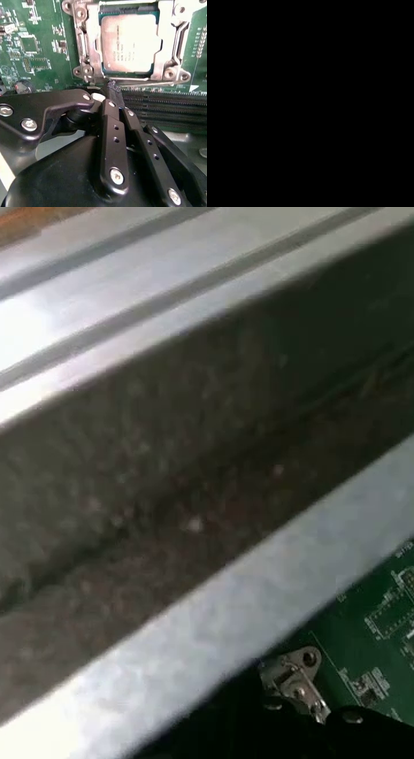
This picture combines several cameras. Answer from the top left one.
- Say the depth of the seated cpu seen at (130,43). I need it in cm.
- 12.9 centimeters
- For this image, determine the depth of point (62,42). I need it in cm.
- 14.8 centimeters
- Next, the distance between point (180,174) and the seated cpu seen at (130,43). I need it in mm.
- 94 millimeters
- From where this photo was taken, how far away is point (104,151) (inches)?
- 2.9 inches
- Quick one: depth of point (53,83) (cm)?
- 17.8 centimeters
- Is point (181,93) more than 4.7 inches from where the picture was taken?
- Yes
